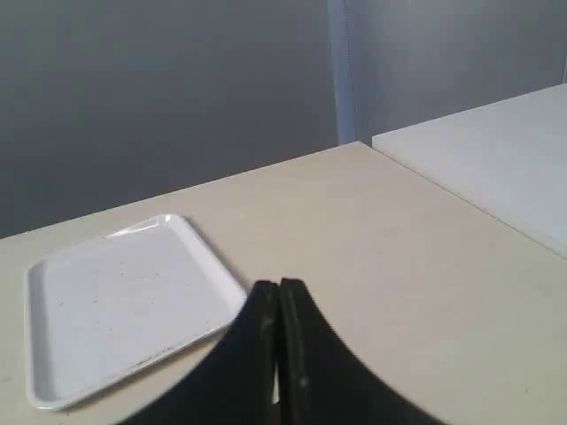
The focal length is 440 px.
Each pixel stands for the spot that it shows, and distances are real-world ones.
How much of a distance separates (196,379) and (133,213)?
60.1cm

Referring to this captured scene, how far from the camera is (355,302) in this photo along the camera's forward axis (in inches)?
16.00

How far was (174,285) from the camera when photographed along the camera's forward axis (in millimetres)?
466

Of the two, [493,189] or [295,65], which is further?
[295,65]

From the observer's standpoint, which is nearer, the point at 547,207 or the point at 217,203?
the point at 547,207

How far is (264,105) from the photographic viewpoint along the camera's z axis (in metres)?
0.935

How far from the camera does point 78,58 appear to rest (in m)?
0.746

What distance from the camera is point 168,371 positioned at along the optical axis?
36.6cm

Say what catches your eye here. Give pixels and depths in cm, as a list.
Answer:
- white rectangular tray (124,301): 45.5 cm
- whiter tabletop (496,159): 61.0 cm

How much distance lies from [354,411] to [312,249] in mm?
429

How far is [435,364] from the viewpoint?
1.101 feet

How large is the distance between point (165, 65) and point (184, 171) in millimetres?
212

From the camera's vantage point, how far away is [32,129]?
75.5cm

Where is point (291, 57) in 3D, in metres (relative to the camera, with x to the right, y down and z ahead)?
(0.018, -0.287, 0.922)

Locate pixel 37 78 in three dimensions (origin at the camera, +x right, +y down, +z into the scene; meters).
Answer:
(-0.406, -0.192, 0.731)

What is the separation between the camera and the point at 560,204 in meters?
0.494

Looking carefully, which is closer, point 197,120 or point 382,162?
point 382,162

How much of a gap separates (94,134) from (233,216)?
1.241 ft
